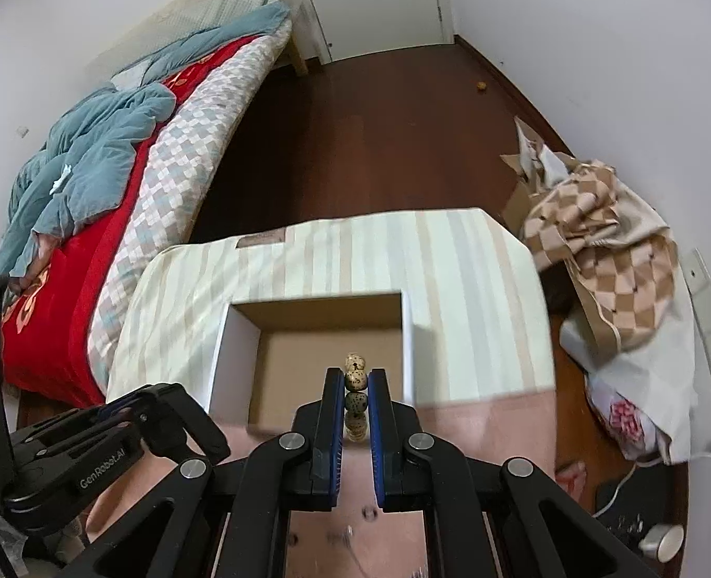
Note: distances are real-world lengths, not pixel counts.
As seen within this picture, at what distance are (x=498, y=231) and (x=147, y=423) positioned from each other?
383mm

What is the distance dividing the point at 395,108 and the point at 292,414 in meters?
1.445

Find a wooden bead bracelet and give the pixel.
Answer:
[356,377]

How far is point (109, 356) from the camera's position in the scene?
1.326 ft

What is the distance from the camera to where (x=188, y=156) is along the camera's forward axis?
0.642m

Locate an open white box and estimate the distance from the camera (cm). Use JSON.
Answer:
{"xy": [232, 353], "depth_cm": 30.7}

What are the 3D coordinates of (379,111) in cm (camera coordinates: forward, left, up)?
(134.4, -11.2, 83.1)

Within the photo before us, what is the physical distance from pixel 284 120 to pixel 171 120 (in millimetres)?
885

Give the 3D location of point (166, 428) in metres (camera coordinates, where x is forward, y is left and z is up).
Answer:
(0.170, 0.124, -0.091)

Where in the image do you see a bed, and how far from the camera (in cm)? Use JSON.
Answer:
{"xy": [168, 176], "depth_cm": 60.0}

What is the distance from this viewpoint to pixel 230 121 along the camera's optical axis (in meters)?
0.784

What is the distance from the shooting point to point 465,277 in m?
0.339

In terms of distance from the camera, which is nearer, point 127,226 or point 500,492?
point 500,492

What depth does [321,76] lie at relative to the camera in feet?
5.667

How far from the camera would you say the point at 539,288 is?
309mm

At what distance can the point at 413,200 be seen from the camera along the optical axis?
102.3cm

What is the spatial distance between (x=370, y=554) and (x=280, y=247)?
37.8 cm

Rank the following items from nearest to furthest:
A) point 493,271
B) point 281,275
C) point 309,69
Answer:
1. point 493,271
2. point 281,275
3. point 309,69

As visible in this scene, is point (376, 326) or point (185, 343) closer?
point (376, 326)

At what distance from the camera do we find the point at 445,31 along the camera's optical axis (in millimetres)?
1611
